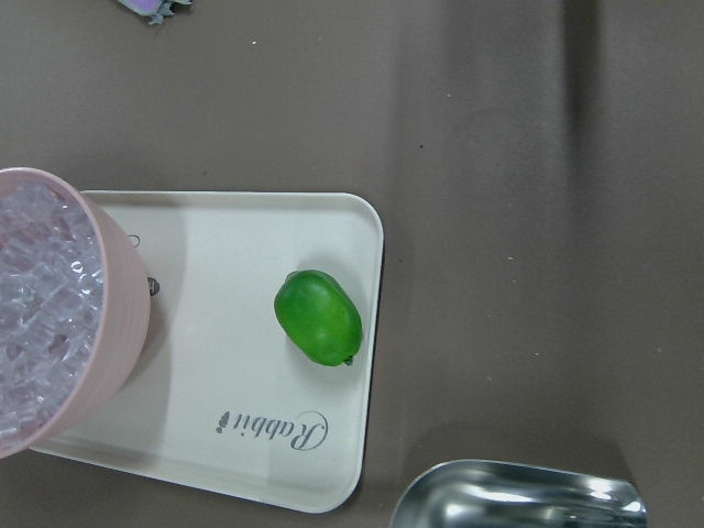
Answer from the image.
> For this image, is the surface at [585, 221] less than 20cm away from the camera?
nope
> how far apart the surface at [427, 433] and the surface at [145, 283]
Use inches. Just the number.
8.8
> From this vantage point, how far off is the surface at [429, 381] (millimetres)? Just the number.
344
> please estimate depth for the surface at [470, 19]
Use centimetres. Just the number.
38.6
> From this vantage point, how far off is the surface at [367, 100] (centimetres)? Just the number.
39.9
